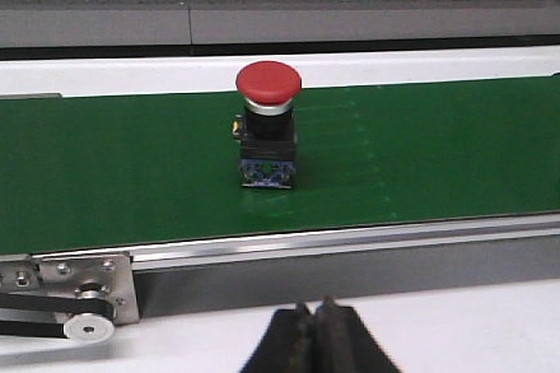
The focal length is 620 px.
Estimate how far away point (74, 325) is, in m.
0.355
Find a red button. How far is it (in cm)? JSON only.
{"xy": [267, 83], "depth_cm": 35.5}
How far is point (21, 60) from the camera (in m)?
0.610
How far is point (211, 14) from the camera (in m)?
0.606
